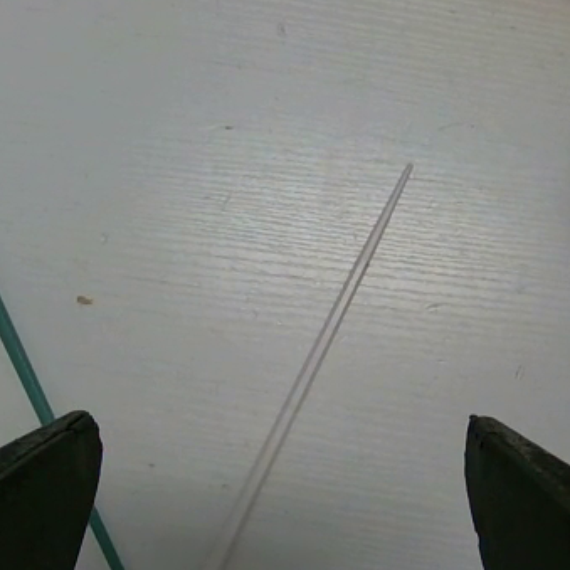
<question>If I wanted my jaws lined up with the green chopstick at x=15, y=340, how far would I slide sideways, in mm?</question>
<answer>124 mm to the left</answer>
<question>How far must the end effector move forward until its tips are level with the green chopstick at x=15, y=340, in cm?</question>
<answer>Around 10.9 cm</answer>
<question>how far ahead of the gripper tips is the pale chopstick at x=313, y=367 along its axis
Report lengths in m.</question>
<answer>Around 0.102 m</answer>
